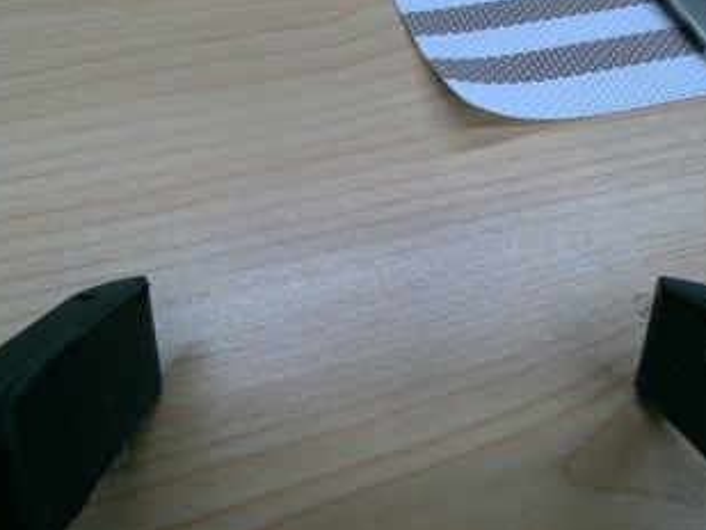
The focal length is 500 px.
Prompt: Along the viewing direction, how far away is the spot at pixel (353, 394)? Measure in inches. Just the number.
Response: 3.8

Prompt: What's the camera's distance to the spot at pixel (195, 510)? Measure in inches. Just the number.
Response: 3.4

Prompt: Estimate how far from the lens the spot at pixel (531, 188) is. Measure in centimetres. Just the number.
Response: 11.8

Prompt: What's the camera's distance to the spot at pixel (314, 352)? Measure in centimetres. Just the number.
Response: 9.9

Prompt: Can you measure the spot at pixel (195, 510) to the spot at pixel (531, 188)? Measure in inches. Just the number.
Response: 3.9

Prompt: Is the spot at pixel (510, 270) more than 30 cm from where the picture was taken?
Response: No

